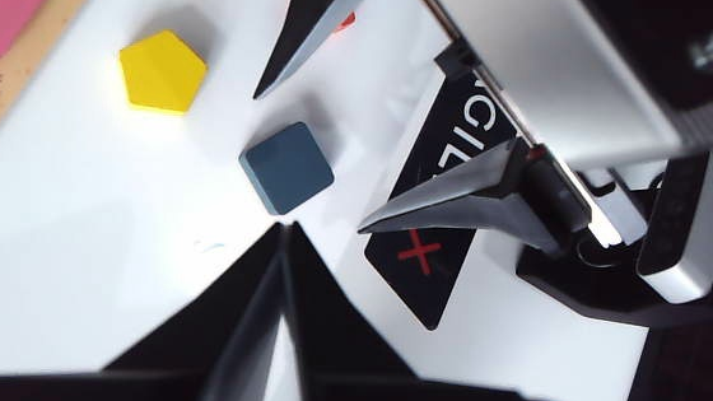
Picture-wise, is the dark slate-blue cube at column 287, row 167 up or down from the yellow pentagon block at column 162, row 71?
Down

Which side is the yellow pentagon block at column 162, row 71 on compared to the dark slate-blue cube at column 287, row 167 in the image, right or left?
Left

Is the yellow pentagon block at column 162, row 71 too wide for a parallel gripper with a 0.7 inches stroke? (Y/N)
Y

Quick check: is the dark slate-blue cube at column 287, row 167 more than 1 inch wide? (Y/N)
Y

